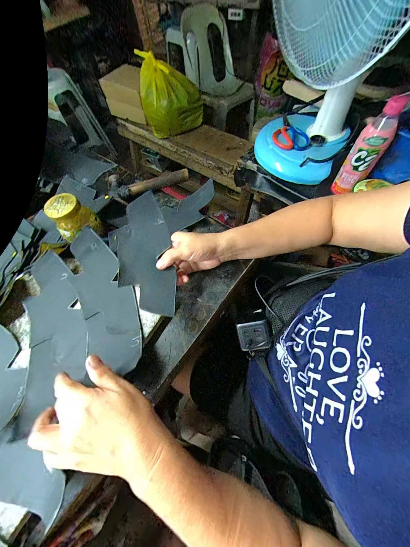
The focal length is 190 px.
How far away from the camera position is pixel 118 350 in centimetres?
28.0

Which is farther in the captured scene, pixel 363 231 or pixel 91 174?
pixel 91 174

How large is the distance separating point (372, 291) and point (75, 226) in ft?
1.47

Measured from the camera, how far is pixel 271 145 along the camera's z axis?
1.854ft

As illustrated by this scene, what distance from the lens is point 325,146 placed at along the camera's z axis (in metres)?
0.56

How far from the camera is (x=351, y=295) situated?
226 mm

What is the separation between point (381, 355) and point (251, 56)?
2.32 m

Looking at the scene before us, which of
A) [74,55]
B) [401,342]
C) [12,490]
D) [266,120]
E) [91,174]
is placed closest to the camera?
[401,342]

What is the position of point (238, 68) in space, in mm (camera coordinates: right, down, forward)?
(309, -1905, 1798)

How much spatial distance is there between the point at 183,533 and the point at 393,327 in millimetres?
270

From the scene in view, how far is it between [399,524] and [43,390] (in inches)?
14.50

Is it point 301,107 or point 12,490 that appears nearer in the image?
point 12,490

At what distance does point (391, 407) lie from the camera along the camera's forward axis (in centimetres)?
15.1

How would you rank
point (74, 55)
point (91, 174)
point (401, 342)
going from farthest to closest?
1. point (74, 55)
2. point (91, 174)
3. point (401, 342)

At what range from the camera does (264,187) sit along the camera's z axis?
607 mm

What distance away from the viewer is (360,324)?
0.20m

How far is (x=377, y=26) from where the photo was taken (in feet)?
0.93

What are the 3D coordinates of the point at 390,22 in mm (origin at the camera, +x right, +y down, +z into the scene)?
(263, -357, 275)

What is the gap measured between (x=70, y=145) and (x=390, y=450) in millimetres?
747

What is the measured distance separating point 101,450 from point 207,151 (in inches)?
43.49

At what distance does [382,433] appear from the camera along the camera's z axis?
15.0 centimetres

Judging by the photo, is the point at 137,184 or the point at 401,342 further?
the point at 137,184

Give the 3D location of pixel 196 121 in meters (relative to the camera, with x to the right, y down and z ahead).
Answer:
(-0.044, -0.795, 1.011)
